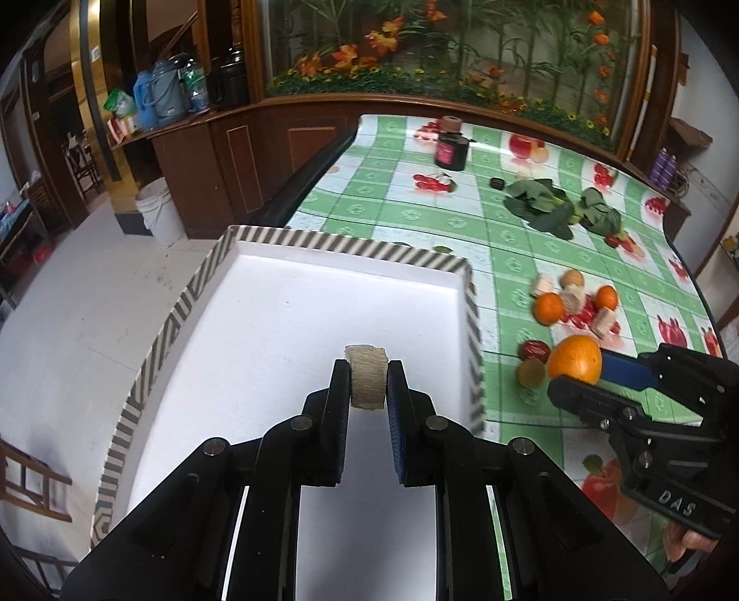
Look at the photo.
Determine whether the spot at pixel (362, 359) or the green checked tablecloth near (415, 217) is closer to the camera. The spot at pixel (362, 359).
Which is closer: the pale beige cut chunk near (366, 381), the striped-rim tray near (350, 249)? The pale beige cut chunk.
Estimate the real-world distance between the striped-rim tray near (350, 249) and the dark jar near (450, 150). About 299 mm.
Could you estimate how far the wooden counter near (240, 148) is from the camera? About 1121 mm.
